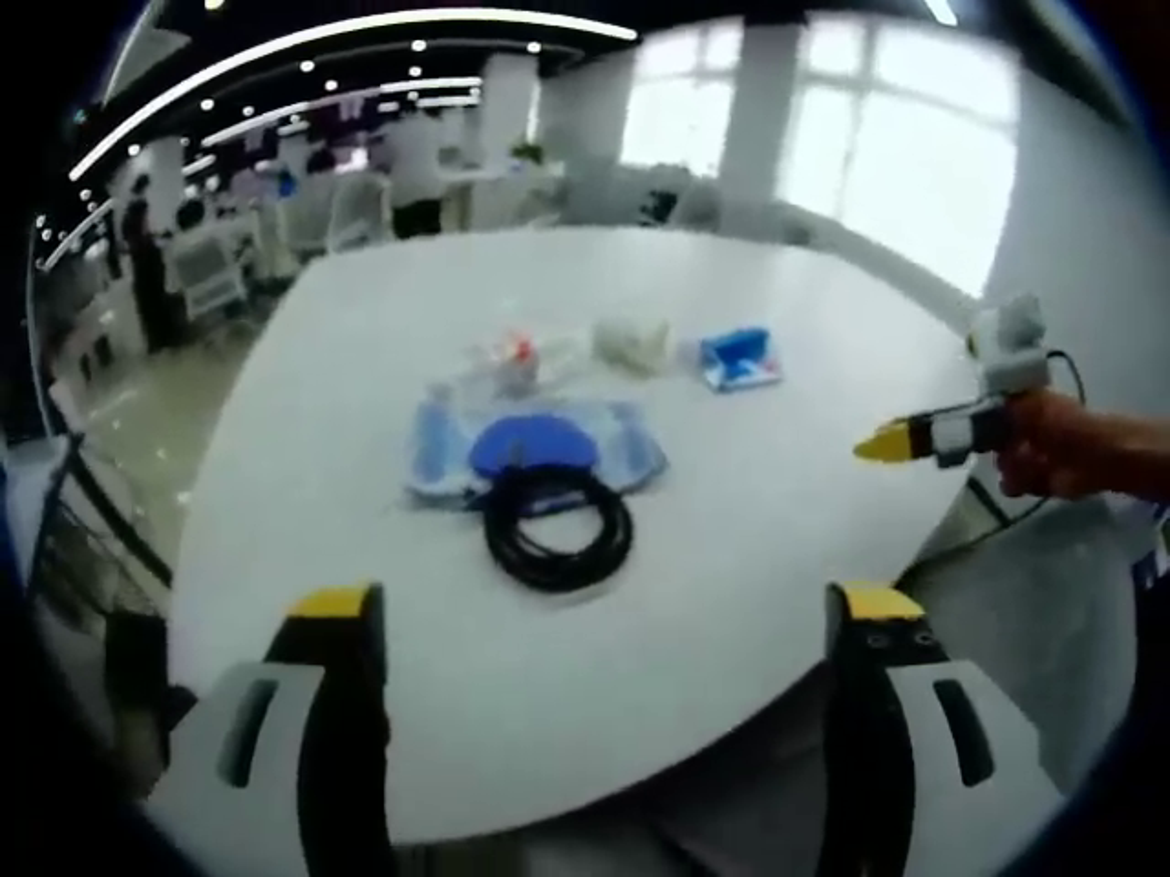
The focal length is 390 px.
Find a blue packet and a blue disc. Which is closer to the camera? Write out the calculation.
Blue packet: pixel (739, 359), depth ≈ 49.9 cm
Blue disc: pixel (531, 444), depth ≈ 33.5 cm
Comparison: 33.5 < 49.9
Answer: blue disc
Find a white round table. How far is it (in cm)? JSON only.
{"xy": [768, 530], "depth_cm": 30.6}
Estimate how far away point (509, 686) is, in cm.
19.3
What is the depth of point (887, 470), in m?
0.385
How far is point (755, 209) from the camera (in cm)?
148.0
